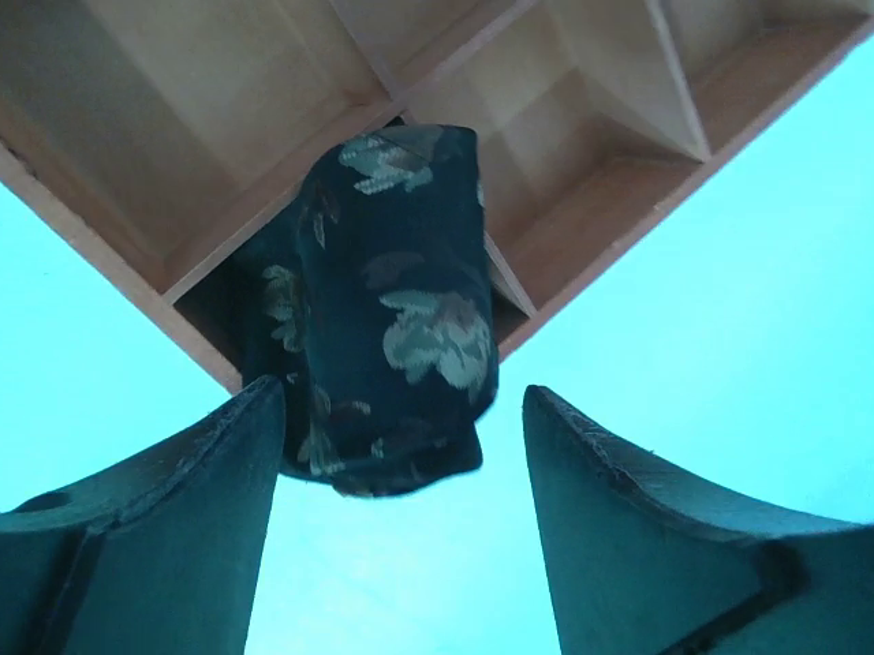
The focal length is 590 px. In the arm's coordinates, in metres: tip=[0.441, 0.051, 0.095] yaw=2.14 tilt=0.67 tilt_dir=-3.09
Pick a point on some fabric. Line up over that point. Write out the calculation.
Fabric: at (365, 324)
Spot straight below the gripper: (401, 398)
Gap right in the picture ≈ -0.011 m
Gap up in the picture ≈ 0.022 m
Picture right, in the arm's axes = (cos(yaw), sin(yaw)) = (cos(2.14), sin(2.14)) = (-0.539, 0.842)
Picture up, in the arm's axes = (-sin(yaw), cos(yaw)) = (-0.842, -0.539)
Move = gap right × picture right + gap up × picture up = -0.011 × (-0.539, 0.842) + 0.022 × (-0.842, -0.539) = (-0.013, -0.021) m
Target = tip + move = (0.441, 0.051) + (-0.013, -0.021) = (0.428, 0.030) m
Distance to move = √((-0.013)² + (-0.021)²) = 0.025 m
Lined up before the move (within 0.02 m)? 0.025 ≥ 0.02, so no
